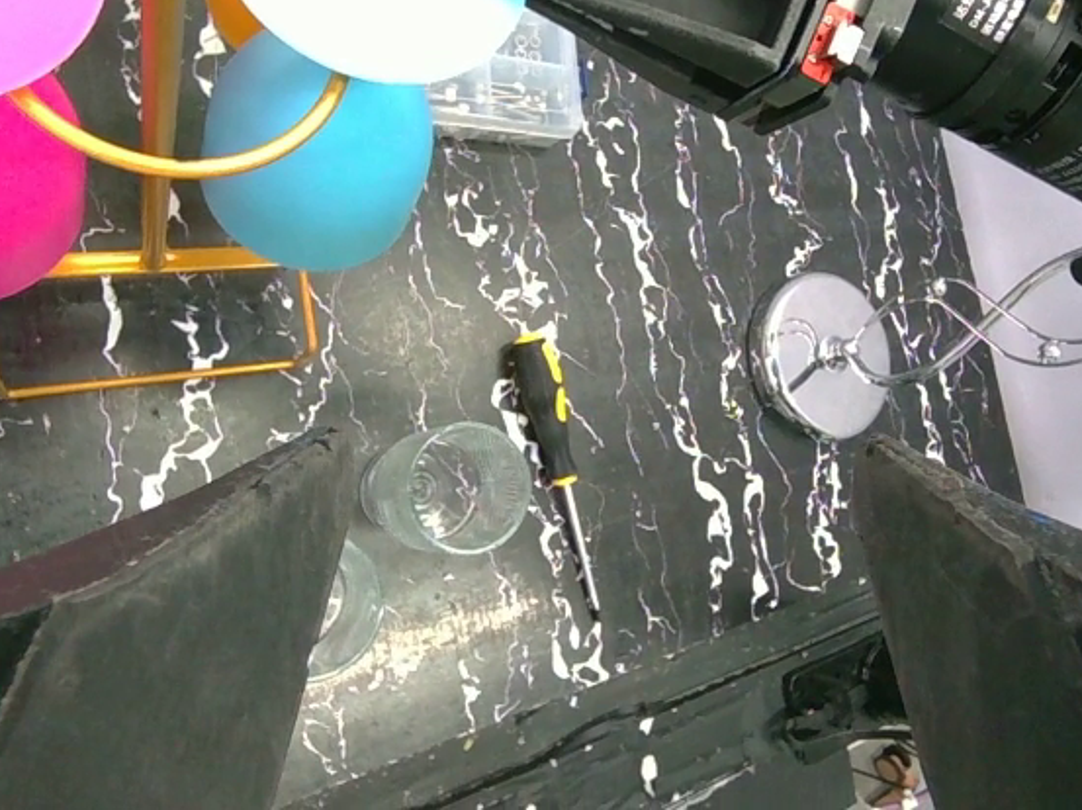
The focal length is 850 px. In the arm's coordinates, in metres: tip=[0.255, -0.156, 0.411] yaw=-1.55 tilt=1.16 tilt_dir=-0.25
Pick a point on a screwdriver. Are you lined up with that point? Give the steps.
Screwdriver: pixel (539, 378)
Spot straight below the gripper: (247, 499)
Error right in the image ~ 0.171 m
Error up in the image ~ 0.081 m
Image right, in the arm's axes = (cos(yaw), sin(yaw)) = (cos(-1.55), sin(-1.55)) = (0.021, -1.000)
Image up, in the arm's axes = (-sin(yaw), cos(yaw)) = (1.000, 0.021)
Move = error right * image right + error up * image up = 0.171 * (0.021, -1.000) + 0.081 * (1.000, 0.021) = (0.085, -0.169) m
New position = tip + move = (0.255, -0.156) + (0.085, -0.169) = (0.340, -0.325) m
Distance to move = sqrt(0.085**2 + (-0.169)**2) = 0.189 m
Lined up (within 0.02 m)? 0.189 >= 0.02, so no
